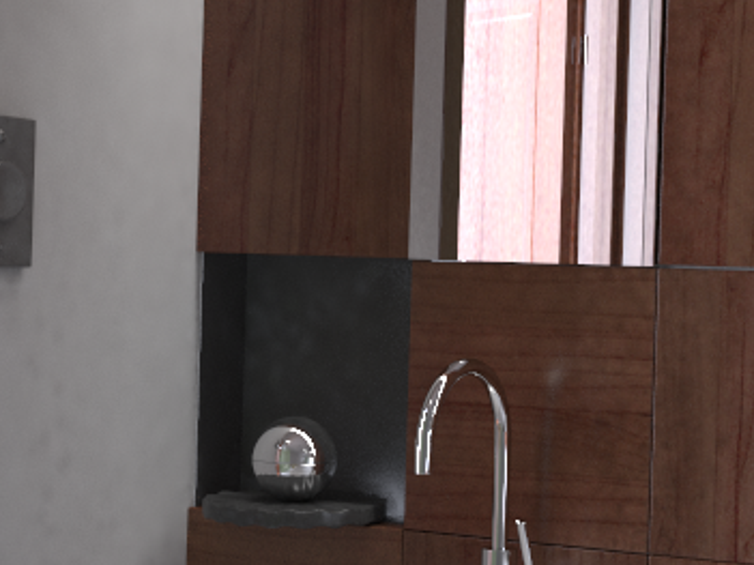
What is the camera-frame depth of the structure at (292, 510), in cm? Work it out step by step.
Edges: (201, 506), (384, 516)
Real size across the view ≈ 22.2 cm
Size in the image = √((384 - 201)² + (516 - 506)²) = 183 px
Focal length ≈ 1900 px
Distance from the camera = focal length · real size / size in the image = 1900 · 22.2 / 183 = 230.5 cm
